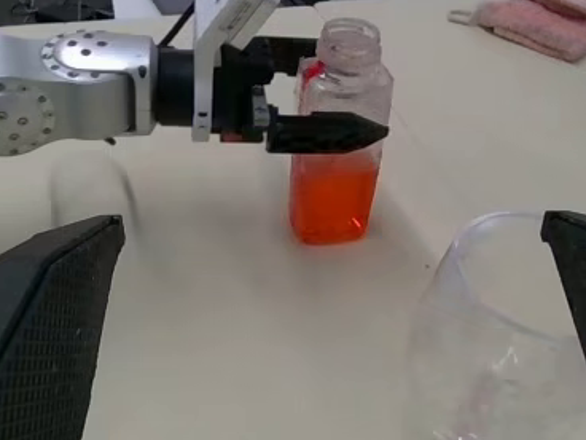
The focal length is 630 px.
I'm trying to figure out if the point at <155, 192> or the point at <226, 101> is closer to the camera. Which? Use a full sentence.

Out of the point at <155, 192> and the point at <226, 101>, closest to the camera is the point at <226, 101>.

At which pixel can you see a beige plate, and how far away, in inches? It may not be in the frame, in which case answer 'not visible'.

not visible

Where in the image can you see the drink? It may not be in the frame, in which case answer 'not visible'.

<332, 200>

